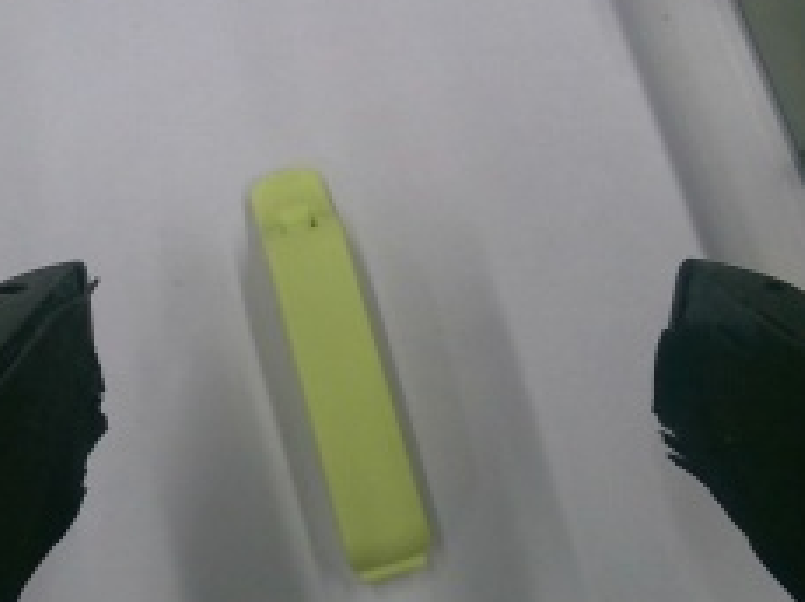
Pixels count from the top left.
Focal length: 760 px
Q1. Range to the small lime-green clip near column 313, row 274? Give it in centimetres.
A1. The depth is 12.4 cm.

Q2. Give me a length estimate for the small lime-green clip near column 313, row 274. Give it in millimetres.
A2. Somewhere around 66 mm.

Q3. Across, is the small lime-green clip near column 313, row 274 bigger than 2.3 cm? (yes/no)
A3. no

